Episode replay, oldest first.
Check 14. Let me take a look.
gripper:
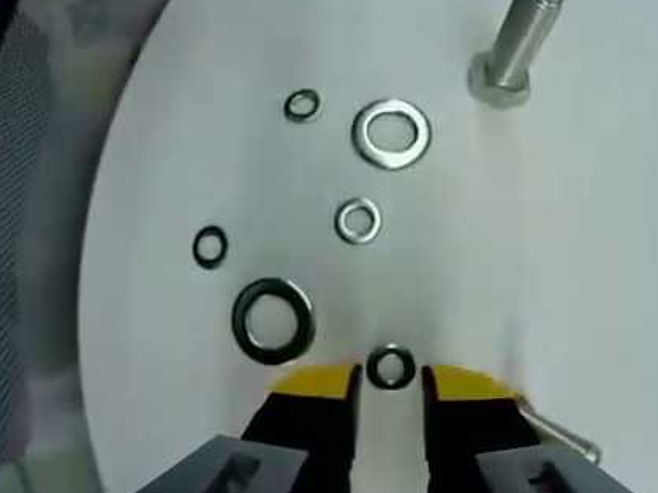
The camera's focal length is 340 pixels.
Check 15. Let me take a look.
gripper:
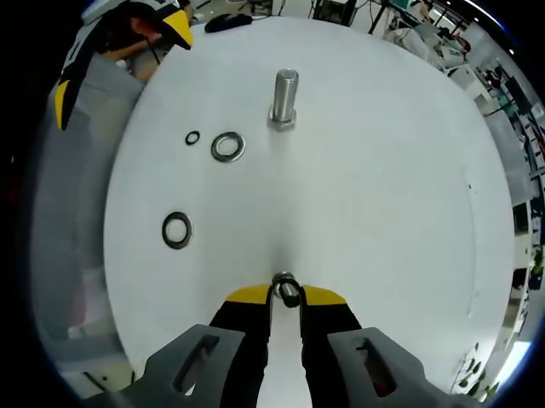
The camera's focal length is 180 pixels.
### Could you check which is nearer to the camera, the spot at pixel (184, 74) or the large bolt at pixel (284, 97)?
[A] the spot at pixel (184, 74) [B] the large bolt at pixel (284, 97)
B

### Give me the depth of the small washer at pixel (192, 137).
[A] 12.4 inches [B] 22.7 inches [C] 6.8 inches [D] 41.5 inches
C

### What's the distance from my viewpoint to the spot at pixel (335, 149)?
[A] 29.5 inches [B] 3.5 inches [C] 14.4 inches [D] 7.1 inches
D

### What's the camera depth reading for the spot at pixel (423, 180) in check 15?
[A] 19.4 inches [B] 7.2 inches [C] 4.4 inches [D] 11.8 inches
B

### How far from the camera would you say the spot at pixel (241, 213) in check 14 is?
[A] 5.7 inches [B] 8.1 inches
A

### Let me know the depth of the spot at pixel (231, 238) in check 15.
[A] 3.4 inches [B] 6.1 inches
B

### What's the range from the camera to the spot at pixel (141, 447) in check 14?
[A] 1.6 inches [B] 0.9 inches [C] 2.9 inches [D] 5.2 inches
D

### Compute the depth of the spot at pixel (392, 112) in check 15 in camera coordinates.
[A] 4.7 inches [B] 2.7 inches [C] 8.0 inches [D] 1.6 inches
C

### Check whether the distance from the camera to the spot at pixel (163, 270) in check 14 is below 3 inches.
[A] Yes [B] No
B

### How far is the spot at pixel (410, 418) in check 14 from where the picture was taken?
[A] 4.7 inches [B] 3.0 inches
A

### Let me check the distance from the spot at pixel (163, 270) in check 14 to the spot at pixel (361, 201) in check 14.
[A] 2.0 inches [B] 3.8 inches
B

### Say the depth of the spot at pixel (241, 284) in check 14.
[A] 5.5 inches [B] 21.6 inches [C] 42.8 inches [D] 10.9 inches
A

